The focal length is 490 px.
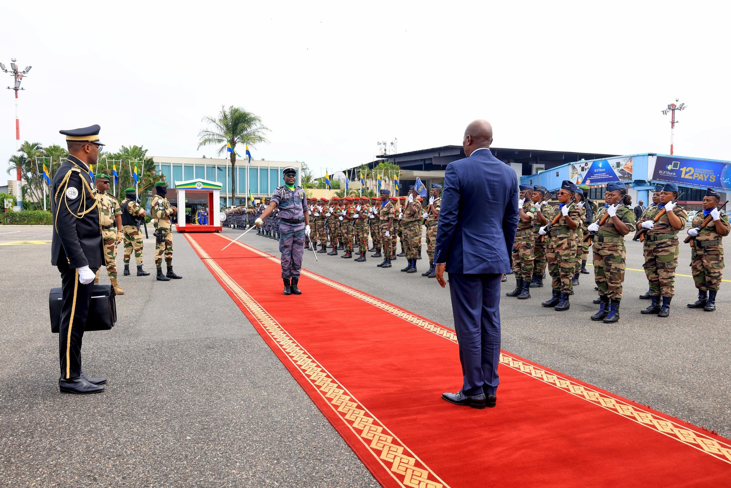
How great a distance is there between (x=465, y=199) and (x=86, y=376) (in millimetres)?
3224

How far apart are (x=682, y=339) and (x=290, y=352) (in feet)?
13.9

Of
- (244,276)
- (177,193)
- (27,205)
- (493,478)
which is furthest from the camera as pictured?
(27,205)

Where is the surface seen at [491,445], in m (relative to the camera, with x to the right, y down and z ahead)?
(0.75, 1.20, 2.92)

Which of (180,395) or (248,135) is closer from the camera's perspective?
(180,395)

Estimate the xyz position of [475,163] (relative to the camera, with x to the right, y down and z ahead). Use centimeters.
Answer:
(78, -57, 347)

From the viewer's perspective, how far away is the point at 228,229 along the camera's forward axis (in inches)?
1603

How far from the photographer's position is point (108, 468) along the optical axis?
2.64 meters

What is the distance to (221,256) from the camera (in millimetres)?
15031

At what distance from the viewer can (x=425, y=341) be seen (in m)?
5.21

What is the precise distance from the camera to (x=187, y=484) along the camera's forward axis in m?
2.49

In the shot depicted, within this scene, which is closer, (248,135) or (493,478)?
(493,478)

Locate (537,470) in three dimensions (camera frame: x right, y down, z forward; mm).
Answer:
(927, 1217, 2639)

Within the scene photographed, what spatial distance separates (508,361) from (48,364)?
4.18 metres

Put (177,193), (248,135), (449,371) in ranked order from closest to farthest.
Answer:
(449,371) → (177,193) → (248,135)

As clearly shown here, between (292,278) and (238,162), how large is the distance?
56752 mm

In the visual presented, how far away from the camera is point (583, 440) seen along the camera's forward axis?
9.80 ft

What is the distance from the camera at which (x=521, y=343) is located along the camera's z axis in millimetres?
5164

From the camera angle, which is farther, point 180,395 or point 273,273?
point 273,273

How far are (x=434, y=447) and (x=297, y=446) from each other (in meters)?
0.81

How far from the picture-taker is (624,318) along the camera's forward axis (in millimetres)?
6430

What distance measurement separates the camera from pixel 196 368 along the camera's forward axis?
429 centimetres

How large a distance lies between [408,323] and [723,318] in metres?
4.18
